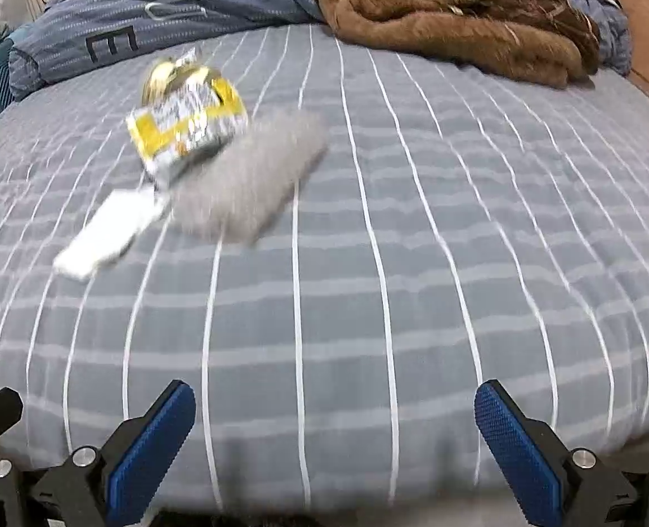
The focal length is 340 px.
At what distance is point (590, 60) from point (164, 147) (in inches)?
30.02

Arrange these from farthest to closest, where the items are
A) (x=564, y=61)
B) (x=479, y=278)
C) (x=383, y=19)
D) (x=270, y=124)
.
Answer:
(x=383, y=19)
(x=564, y=61)
(x=270, y=124)
(x=479, y=278)

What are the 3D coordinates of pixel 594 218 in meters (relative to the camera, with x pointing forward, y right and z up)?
(0.241, 0.244, 0.046)

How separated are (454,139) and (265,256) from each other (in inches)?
8.93

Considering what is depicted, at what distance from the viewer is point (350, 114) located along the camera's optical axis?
33.9cm

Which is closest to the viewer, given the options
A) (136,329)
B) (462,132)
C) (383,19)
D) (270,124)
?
(136,329)

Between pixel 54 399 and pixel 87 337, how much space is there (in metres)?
0.05

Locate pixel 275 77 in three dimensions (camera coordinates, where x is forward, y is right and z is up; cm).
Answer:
(43.6, -7.0, 26.5)

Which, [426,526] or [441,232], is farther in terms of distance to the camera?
[426,526]

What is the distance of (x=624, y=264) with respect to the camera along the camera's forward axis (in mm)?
203

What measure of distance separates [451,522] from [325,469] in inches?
21.75

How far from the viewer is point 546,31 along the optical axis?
1.343 feet

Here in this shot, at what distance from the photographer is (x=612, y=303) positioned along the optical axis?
182 mm

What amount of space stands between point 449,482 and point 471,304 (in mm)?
104

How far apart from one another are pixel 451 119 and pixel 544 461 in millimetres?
357

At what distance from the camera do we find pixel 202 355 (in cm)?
17.0

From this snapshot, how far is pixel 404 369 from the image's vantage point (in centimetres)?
16.8

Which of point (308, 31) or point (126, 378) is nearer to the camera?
point (126, 378)

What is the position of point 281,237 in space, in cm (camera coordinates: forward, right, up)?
(22.3, -2.8, 1.7)

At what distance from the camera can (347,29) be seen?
56.0 centimetres

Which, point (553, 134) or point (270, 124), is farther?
point (553, 134)

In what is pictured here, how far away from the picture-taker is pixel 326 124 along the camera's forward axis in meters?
0.32

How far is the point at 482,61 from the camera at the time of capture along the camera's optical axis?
17.93 inches
